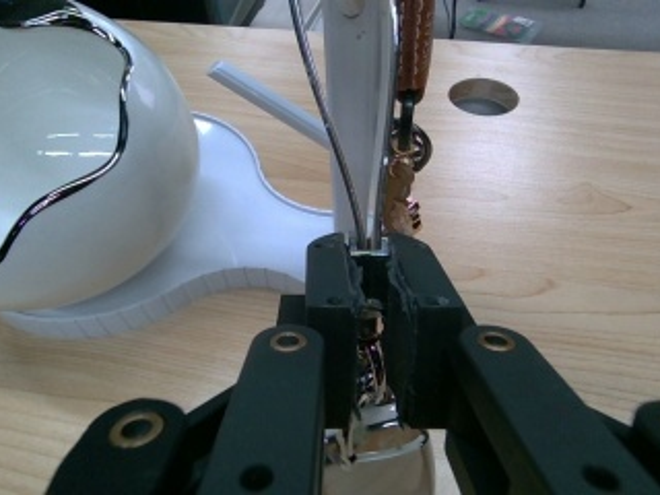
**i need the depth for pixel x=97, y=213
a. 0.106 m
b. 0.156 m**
b. 0.156 m

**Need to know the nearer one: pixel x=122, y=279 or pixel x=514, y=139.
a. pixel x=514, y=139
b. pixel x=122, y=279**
b. pixel x=122, y=279

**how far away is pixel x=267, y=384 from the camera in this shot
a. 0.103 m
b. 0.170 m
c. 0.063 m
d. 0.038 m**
c. 0.063 m

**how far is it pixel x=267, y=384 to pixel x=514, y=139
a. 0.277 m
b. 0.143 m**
a. 0.277 m

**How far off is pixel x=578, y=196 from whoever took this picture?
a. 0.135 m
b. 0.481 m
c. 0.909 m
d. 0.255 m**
d. 0.255 m

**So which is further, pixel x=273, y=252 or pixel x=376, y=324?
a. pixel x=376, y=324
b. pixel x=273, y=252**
b. pixel x=273, y=252

